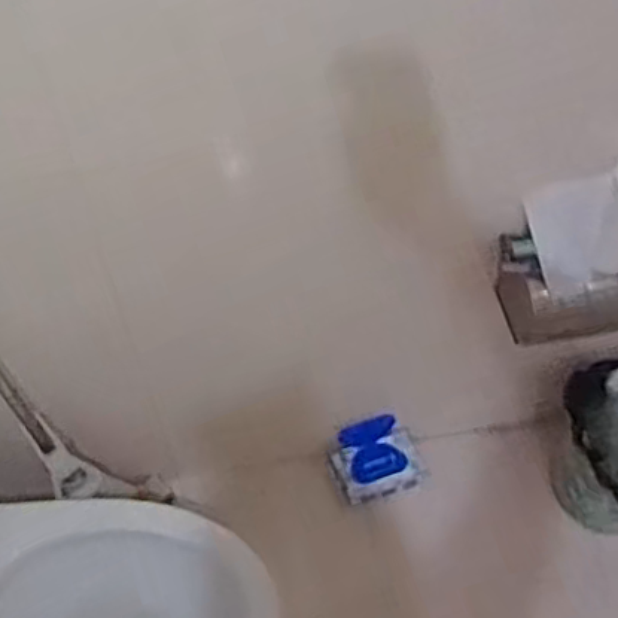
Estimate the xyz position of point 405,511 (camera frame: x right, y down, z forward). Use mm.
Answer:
(171, 361, 1530)

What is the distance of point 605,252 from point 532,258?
3.56 inches

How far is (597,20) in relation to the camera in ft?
3.097

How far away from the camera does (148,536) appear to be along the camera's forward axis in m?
1.303

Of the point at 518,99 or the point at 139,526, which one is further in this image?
the point at 139,526

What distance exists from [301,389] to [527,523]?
451 millimetres

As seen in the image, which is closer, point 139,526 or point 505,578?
point 139,526

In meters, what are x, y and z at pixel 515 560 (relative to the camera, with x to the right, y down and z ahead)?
(0.351, 0.428, 1.479)

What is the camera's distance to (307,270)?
1.404m

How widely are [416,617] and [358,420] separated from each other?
1.128ft

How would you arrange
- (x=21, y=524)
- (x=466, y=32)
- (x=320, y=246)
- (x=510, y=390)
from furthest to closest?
(x=510, y=390) → (x=320, y=246) → (x=21, y=524) → (x=466, y=32)

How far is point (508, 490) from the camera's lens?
60.00 inches

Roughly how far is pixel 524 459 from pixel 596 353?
0.793 feet

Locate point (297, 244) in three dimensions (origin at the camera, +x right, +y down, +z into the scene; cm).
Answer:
(-2.0, -10.6, 138.2)

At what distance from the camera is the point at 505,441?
5.114 feet

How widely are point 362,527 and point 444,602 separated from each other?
0.182 m

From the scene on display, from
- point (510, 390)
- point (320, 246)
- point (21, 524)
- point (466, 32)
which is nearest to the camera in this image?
point (466, 32)

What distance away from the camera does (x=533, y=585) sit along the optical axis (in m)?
1.459

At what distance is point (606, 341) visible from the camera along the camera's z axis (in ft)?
4.604

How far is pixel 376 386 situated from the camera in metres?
1.518

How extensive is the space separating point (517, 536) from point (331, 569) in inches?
12.85

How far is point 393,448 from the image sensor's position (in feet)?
5.066
